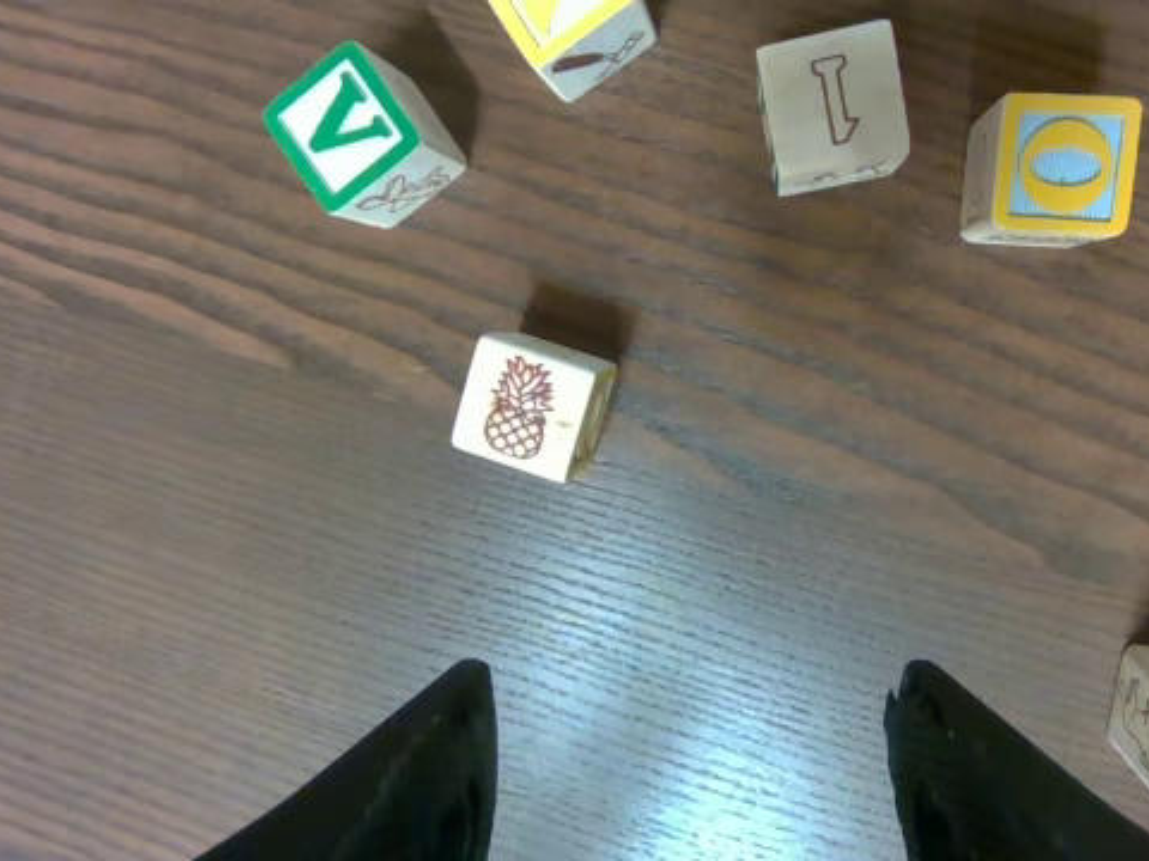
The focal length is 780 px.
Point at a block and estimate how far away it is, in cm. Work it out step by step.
Pixel: (831, 82)
Edge pixels: (765, 119), (902, 96)
Size in pixels = √((902 - 765)² + (119 - 96)²) = 139 px
Real size ≈ 3.0 cm
Depth = focal length · real size / size in pixels = 780 · 3.0 / 139 = 16.8 cm
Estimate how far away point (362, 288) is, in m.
0.220
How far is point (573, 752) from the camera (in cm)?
23.4
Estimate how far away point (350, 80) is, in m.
0.181
